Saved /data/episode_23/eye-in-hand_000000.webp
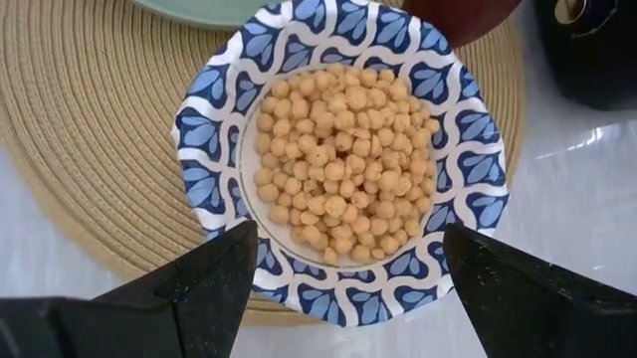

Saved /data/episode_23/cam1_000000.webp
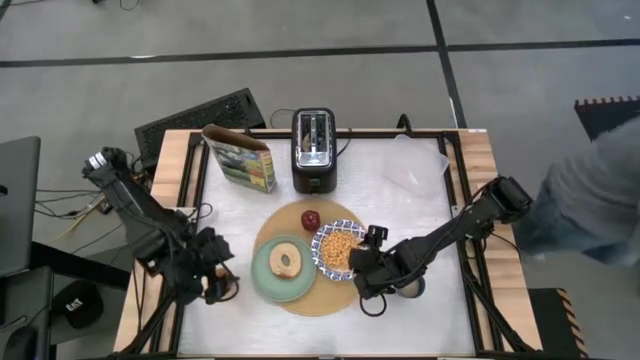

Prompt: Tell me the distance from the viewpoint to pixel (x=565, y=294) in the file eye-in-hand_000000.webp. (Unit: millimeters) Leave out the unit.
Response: 61

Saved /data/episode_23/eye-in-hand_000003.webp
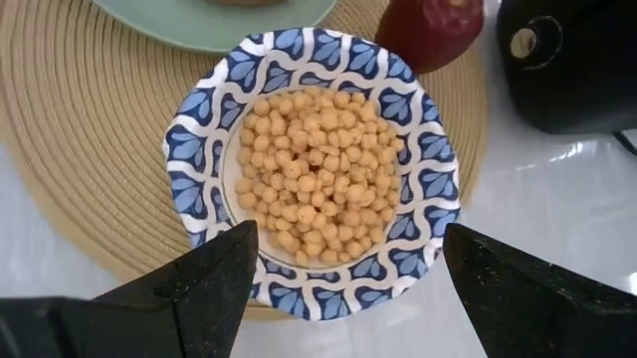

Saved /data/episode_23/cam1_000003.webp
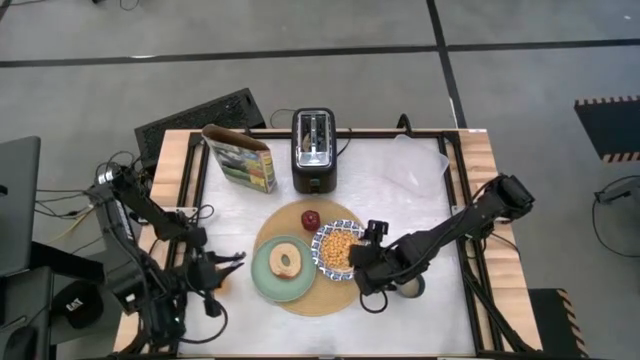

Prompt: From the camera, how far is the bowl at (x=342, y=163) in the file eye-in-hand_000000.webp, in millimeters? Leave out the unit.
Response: 186

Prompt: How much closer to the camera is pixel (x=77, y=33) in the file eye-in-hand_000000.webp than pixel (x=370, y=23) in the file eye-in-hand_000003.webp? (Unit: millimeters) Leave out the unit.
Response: 89

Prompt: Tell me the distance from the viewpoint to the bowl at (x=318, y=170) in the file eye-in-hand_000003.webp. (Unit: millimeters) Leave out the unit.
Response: 214

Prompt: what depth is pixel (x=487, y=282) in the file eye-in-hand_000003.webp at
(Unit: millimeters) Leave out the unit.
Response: 82

